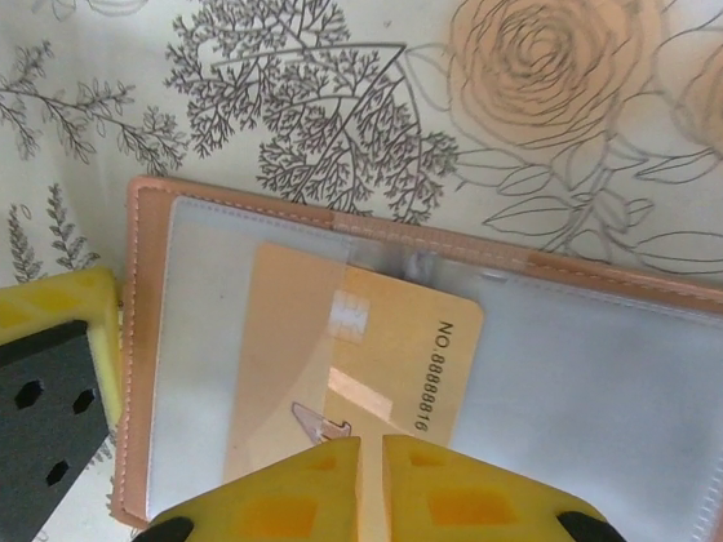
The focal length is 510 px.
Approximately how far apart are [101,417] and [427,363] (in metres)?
0.08

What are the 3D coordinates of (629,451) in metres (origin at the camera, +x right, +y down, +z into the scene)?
(0.056, 0.038, 0.105)

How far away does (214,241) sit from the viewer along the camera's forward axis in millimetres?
133

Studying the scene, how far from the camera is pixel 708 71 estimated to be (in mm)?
91

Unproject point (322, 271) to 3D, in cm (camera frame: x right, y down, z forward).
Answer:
(-1.0, 0.0, 12.3)

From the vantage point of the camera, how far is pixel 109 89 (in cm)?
13.8

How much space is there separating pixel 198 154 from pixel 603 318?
105 millimetres

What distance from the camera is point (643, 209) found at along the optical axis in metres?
0.10

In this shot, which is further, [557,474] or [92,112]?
[92,112]

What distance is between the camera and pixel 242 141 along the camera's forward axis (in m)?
0.13

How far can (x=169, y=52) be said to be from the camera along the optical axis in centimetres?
13.0

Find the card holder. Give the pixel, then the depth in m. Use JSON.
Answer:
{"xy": [137, 346], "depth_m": 0.148}

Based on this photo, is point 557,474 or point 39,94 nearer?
point 557,474

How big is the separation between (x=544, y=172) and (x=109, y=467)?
0.505 ft

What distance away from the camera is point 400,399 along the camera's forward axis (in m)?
0.12

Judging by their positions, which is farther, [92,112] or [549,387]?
[92,112]

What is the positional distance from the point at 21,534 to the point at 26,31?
0.14m

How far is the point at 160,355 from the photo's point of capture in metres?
0.14
